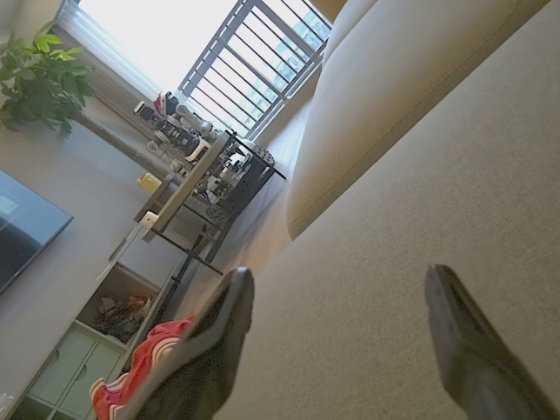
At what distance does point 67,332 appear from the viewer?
91.43 inches

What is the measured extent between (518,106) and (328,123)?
614 millimetres

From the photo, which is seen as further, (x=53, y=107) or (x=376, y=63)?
(x=53, y=107)

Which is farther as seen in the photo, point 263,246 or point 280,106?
point 280,106

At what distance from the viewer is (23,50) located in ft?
11.252

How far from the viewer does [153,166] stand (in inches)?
148.84

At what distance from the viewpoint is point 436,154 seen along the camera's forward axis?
358mm

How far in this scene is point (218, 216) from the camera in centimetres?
326.5

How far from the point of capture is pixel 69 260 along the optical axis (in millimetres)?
3020

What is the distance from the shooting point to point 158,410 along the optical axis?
70 mm

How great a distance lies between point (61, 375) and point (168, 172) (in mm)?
1982

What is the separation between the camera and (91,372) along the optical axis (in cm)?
227.9

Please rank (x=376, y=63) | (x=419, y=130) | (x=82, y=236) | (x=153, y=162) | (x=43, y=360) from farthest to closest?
(x=153, y=162) → (x=82, y=236) → (x=43, y=360) → (x=376, y=63) → (x=419, y=130)

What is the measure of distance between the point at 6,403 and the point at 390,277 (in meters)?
2.336

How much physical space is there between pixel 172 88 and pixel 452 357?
4.539 m

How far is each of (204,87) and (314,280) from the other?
4.206m

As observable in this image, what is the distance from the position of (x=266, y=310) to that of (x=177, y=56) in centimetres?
422.4

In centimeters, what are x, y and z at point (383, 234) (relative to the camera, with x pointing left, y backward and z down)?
(-8.5, -34.4, 2.0)

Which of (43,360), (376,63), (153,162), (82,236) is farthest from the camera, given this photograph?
(153,162)

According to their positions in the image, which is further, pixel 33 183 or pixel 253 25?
pixel 253 25

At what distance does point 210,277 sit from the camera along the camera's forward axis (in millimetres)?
2703

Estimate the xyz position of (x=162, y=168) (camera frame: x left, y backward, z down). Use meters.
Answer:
(0.983, -3.813, -0.345)

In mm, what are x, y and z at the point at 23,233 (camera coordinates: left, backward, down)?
(1604, -2882, 155)
